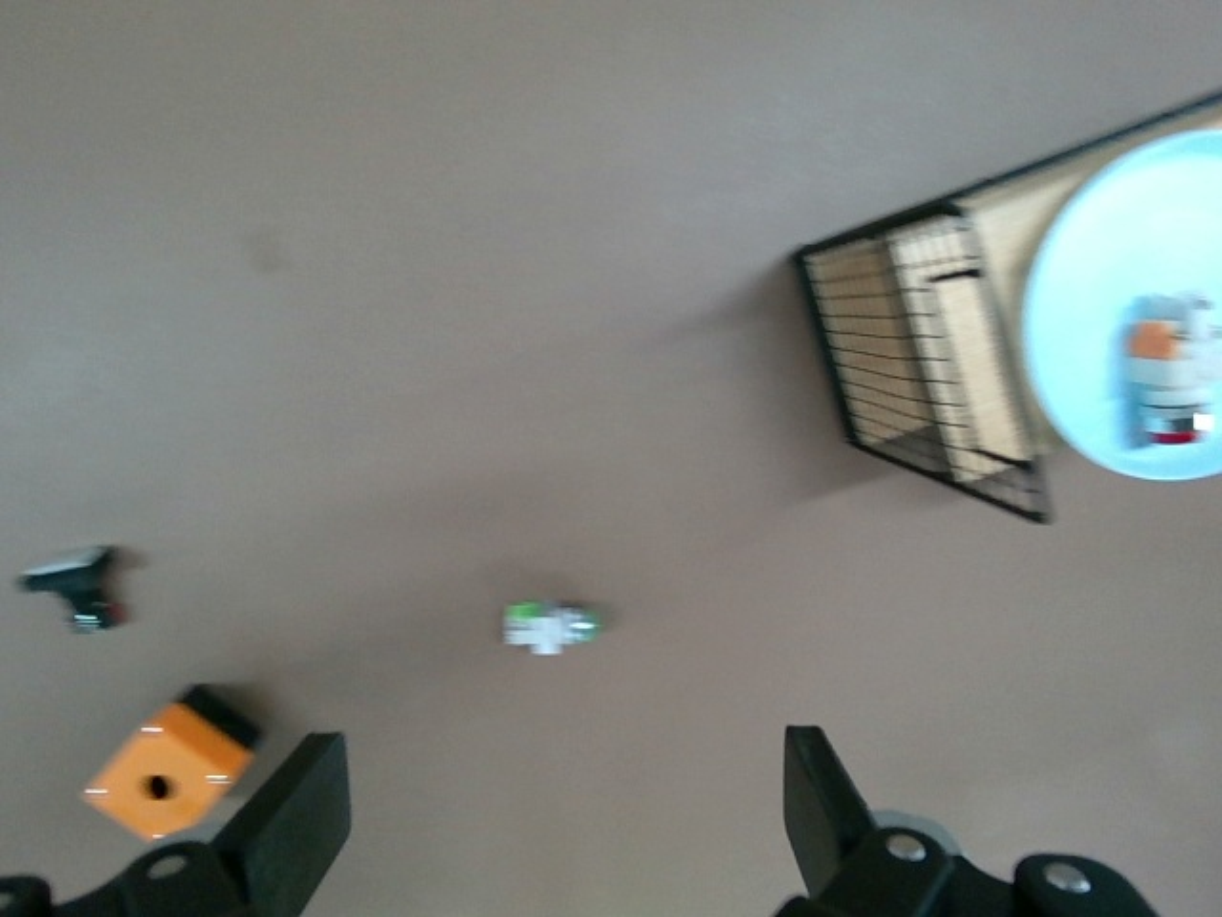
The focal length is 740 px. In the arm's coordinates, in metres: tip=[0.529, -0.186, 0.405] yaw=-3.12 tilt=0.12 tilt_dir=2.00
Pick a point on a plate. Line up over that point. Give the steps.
Plate: pixel (1098, 287)
Going straight down, the gripper lands at: (577, 441)
Error right in the picture ~ 0.290 m
Error up in the picture ~ 0.105 m
Picture right, in the arm's axes = (cos(yaw), sin(yaw)) = (cos(-3.12), sin(-3.12)) = (-1.000, -0.022)
Picture up, in the arm's axes = (-sin(yaw), cos(yaw)) = (0.022, -1.000)
Move = error right * picture right + error up * picture up = 0.290 * (-1.000, -0.022) + 0.105 * (0.022, -1.000) = (-0.288, -0.111) m
Target = tip + move = (0.529, -0.186) + (-0.288, -0.111) = (0.241, -0.297) m
Length of the move = sqrt((-0.288)**2 + (-0.111)**2) = 0.309 m
Lined up to begin with (within 0.02 m)? 0.309 >= 0.02, so no
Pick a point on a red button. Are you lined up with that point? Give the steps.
Red button: pixel (1165, 373)
Going straight down, the gripper lands at: (577, 441)
Error right in the picture ~ 0.313 m
Error up in the picture ~ 0.059 m
Picture right, in the arm's axes = (cos(yaw), sin(yaw)) = (cos(-3.12), sin(-3.12)) = (-1.000, -0.022)
Picture up, in the arm's axes = (-sin(yaw), cos(yaw)) = (0.022, -1.000)
Move = error right * picture right + error up * picture up = 0.313 * (-1.000, -0.022) + 0.059 * (0.022, -1.000) = (-0.312, -0.066) m
Target = tip + move = (0.529, -0.186) + (-0.312, -0.066) = (0.217, -0.252) m
Length of the move = sqrt((-0.312)**2 + (-0.066)**2) = 0.319 m
Lined up (within 0.02 m)? 0.319 >= 0.02, so no
